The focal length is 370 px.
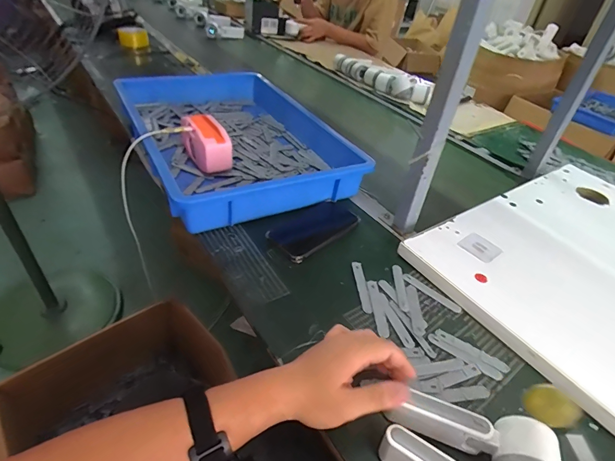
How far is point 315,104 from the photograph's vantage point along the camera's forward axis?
1.528m

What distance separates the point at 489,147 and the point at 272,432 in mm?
930

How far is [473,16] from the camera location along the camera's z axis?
0.455 m

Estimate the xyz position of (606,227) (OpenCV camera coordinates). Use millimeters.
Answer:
(578, -7, 718)

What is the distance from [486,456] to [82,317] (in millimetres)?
1480

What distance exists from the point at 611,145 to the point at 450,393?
209.2 centimetres

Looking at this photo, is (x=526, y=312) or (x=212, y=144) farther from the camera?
(x=212, y=144)

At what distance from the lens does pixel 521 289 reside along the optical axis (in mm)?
573

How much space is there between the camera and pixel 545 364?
1.533 feet

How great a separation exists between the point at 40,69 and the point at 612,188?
143.3 cm

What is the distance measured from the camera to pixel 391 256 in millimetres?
616

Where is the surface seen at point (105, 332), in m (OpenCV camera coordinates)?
(-0.465, 0.235, 0.856)

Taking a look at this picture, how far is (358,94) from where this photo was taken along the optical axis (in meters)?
1.389

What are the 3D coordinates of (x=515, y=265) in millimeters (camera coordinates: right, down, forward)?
(337, 56, 605)

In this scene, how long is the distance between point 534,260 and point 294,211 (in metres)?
0.420

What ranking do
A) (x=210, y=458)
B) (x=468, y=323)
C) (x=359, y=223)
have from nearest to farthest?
(x=210, y=458)
(x=468, y=323)
(x=359, y=223)

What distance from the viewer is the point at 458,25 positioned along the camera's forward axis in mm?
470

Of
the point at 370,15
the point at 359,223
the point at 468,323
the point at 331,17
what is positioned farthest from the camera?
the point at 331,17

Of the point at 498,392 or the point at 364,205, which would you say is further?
the point at 364,205

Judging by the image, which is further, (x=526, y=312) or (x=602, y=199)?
(x=602, y=199)

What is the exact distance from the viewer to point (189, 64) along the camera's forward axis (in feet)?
4.887

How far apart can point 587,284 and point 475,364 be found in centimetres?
32.0

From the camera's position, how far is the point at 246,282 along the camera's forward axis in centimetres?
54.9
